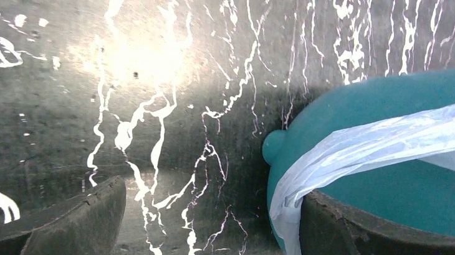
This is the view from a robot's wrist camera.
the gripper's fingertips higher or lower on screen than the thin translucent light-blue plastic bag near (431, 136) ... Lower.
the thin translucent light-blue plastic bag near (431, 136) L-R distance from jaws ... 9 centimetres to the right.
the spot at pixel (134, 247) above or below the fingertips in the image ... Below.
